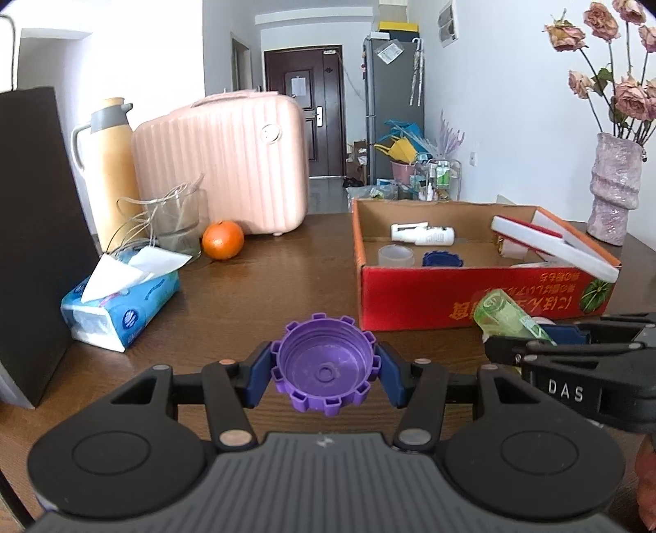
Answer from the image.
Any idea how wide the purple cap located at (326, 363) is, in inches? The purple cap located at (326, 363): about 1.9 inches.
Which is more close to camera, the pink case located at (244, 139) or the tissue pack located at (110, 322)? Should be the tissue pack.
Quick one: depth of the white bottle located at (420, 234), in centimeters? 45.2 centimeters.
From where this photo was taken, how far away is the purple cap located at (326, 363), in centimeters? 14.7 centimeters.
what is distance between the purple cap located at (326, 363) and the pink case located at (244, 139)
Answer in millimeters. Around 396 millimeters, point to point.
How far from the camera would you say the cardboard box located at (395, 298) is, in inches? Approximately 10.6 inches.
